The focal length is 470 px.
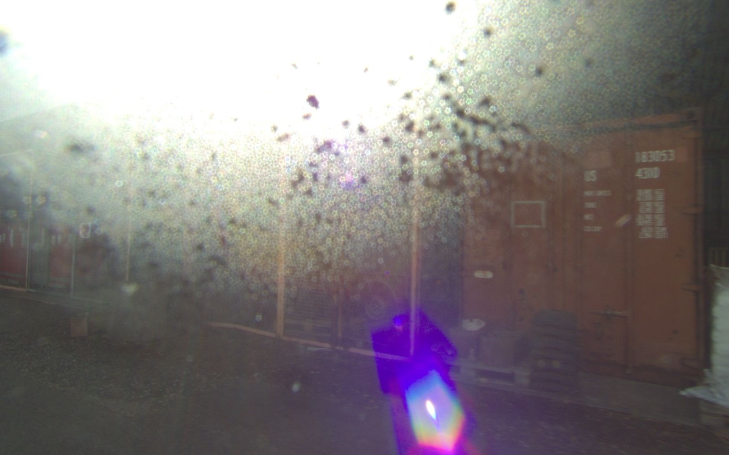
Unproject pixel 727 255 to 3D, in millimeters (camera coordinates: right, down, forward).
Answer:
(7887, 584, 10214)

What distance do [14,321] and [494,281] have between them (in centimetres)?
743

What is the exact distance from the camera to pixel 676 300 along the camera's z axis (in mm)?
4539

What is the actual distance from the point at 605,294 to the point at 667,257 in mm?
672

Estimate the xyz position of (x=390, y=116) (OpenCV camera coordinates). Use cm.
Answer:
(78, -323, 1414)

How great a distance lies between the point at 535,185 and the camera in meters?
5.26

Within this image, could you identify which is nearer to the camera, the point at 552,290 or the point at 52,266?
the point at 552,290

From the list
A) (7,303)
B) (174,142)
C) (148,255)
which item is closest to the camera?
(7,303)

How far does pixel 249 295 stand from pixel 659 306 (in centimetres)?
529

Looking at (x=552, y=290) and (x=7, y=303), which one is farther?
(x=7, y=303)

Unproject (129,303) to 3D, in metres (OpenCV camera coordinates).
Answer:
(-3.09, 0.97, 6.24)

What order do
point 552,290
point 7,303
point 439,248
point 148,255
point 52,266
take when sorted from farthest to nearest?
point 148,255 > point 52,266 > point 7,303 > point 439,248 > point 552,290

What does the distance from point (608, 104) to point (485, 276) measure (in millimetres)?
8610

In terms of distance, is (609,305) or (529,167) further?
(529,167)

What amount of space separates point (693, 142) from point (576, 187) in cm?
109

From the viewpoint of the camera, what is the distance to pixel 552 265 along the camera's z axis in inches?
202

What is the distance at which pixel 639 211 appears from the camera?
186 inches

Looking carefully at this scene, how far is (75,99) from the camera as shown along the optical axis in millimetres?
9292

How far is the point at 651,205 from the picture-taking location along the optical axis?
15.3 ft

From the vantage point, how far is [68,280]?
10786 millimetres

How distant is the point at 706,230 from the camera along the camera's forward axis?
4.38 metres

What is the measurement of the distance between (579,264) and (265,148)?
1586 centimetres

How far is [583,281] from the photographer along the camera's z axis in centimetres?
497
